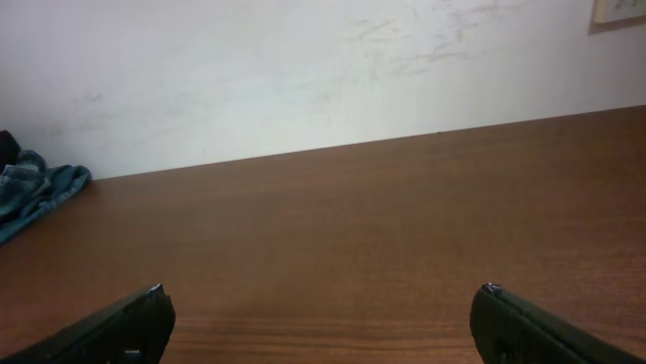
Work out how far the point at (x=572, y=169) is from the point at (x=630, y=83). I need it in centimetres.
about 24.2 cm
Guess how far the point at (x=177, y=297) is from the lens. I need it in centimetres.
about 35.9 cm
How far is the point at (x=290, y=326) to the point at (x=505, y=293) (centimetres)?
about 25.1 cm
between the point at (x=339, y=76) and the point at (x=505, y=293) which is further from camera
the point at (x=339, y=76)
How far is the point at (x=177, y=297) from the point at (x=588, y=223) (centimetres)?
about 44.3 cm
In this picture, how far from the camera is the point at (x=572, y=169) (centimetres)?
about 42.0 cm
